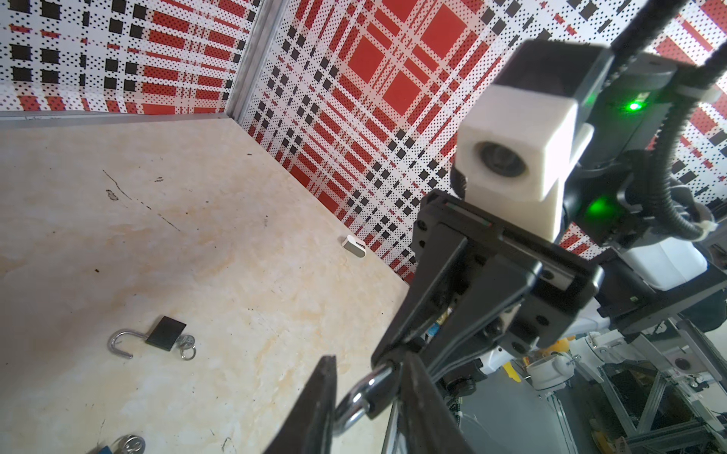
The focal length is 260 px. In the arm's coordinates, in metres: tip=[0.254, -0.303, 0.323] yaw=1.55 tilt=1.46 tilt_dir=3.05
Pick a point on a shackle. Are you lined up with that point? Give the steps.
Shackle: pixel (362, 392)
Going straight down, the gripper lands: below the picture
Gap right in the picture ≈ 0.009 m
Gap up in the picture ≈ 0.002 m
Picture right, in the arm's axes = (cos(yaw), sin(yaw)) = (cos(1.55), sin(1.55)) = (0.021, 1.000)
Picture up, in the arm's axes = (-sin(yaw), cos(yaw)) = (-1.000, 0.021)
Move = gap right · picture right + gap up · picture up = 0.009 · (0.021, 1.000) + 0.002 · (-1.000, 0.021) = (-0.002, 0.009) m
New position = tip + move = (0.254, -0.303) + (-0.002, 0.009) = (0.252, -0.294) m
Length of the move = √((-0.002)² + 0.009²) = 0.009 m
Lined up (within 0.02 m)? 0.009 < 0.02, so yes
